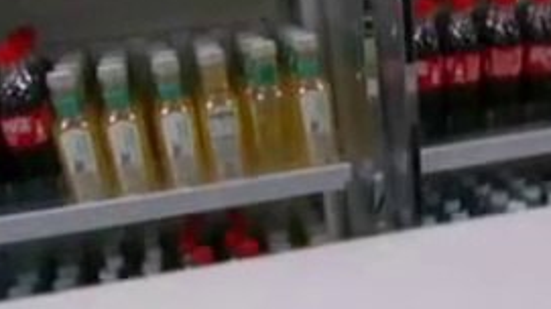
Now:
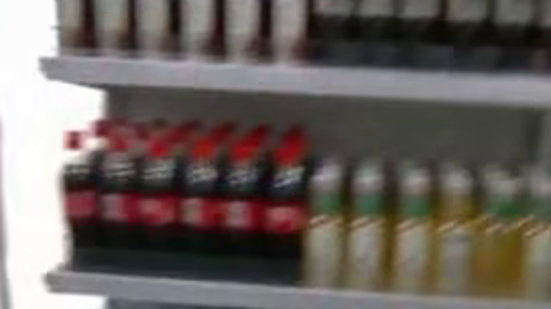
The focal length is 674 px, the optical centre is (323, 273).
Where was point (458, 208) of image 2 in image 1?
[215, 81]
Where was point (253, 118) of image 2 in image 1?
out of view
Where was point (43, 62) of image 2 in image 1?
out of view
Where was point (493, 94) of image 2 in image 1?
out of view
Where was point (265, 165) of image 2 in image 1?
out of view
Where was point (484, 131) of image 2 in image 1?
out of view
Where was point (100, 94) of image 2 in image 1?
out of view
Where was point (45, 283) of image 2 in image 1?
out of view
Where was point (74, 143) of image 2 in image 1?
out of view
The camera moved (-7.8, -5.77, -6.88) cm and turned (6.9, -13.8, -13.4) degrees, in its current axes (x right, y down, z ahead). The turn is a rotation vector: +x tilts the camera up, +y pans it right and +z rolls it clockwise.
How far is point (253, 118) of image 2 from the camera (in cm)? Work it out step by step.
In image 1: out of view, so can't triangulate
Depth: about 139.6 cm
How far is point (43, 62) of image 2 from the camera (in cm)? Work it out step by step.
In image 1: out of view, so can't triangulate
Depth: about 110.2 cm
